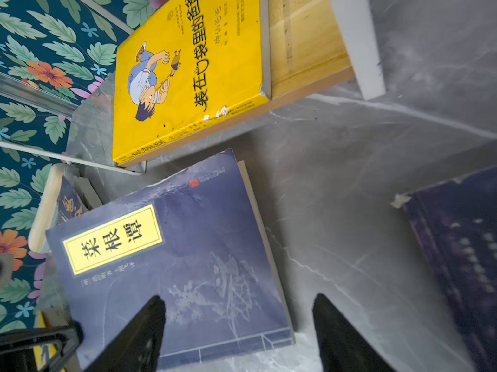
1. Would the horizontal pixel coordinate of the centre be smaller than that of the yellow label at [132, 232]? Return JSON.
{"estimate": "no"}
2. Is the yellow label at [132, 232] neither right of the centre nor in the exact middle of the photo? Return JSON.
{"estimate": "yes"}
